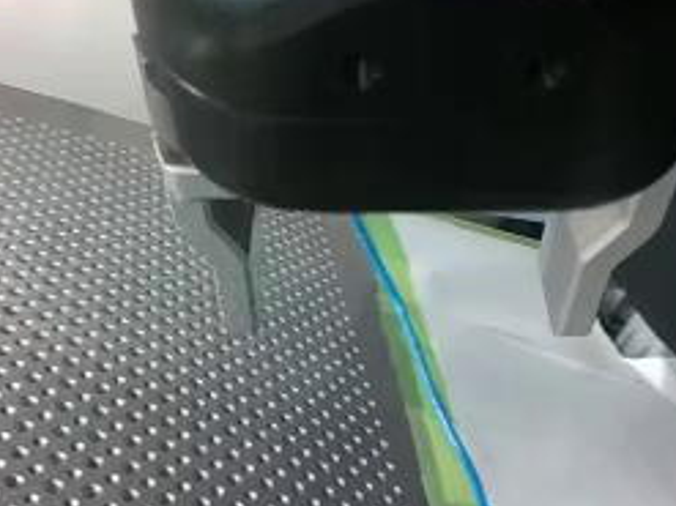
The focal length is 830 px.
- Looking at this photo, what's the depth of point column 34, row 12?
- 1009 mm.
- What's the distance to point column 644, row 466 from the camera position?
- 684 mm.
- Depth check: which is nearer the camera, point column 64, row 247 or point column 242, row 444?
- Point column 242, row 444.
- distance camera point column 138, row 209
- 706 mm.
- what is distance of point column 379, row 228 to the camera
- 853 mm.
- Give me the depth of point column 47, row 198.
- 669 mm.
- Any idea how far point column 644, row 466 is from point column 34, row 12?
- 838 mm.
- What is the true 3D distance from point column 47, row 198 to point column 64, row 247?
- 69 mm.
